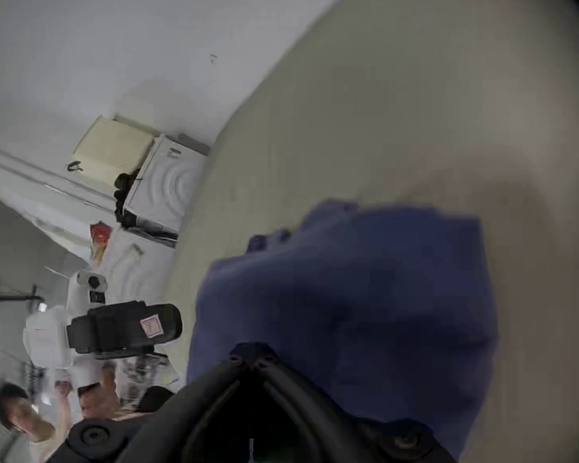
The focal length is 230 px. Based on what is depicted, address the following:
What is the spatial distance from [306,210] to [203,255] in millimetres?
334

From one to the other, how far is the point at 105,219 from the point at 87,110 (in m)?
0.98

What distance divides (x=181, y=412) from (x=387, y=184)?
16.3cm

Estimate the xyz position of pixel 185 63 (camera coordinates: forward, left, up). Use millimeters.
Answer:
(871, 487, 876)

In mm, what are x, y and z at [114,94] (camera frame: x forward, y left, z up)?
(982, 1077, 923)

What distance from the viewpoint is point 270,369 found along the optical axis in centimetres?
8.0

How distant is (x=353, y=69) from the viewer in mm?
237

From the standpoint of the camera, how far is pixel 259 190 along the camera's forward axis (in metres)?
0.33

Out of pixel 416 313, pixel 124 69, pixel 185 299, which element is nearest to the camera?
pixel 416 313

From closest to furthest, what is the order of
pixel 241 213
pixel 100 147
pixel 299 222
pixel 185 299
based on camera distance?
pixel 299 222
pixel 241 213
pixel 185 299
pixel 100 147

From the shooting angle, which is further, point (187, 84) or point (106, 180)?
point (106, 180)

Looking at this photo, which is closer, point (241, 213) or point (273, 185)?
point (273, 185)

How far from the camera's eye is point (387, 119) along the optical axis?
0.536 ft

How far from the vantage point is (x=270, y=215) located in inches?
10.61

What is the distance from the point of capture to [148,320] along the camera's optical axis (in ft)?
0.54

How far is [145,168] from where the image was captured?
109.4cm

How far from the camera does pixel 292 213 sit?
23.1cm

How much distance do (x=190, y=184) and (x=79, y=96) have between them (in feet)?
3.75

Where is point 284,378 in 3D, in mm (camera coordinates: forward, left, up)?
(74, 0, -55)

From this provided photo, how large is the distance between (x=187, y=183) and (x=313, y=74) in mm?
1104

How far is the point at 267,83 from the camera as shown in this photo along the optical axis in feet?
2.43

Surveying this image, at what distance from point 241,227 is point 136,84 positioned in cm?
134.6

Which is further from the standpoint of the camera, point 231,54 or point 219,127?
point 219,127
